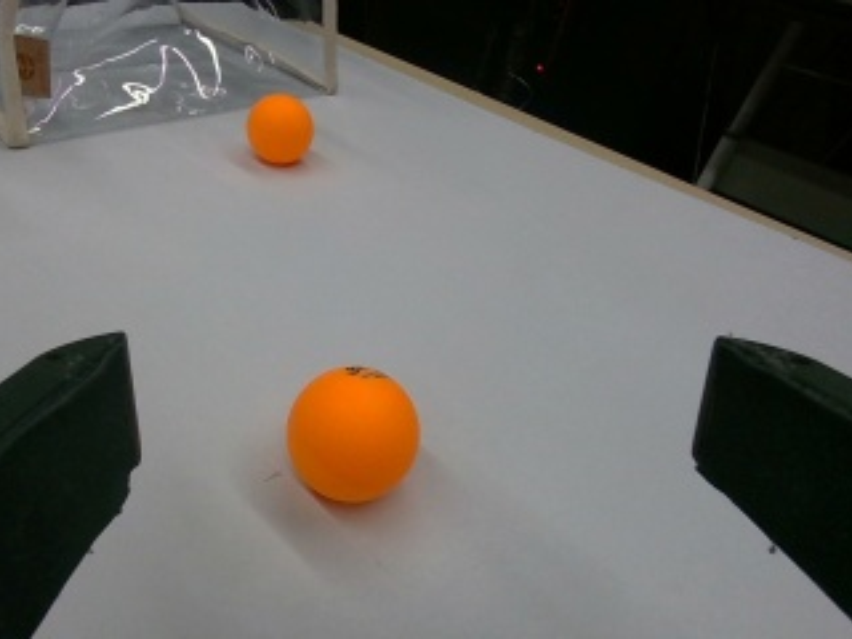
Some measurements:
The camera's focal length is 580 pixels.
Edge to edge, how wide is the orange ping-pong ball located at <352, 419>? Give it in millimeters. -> 38 millimeters
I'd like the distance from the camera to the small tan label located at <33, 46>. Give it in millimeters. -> 315 millimeters
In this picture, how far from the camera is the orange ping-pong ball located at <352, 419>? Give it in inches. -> 6.2 inches
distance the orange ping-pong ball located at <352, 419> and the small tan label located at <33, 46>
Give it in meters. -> 0.296 meters
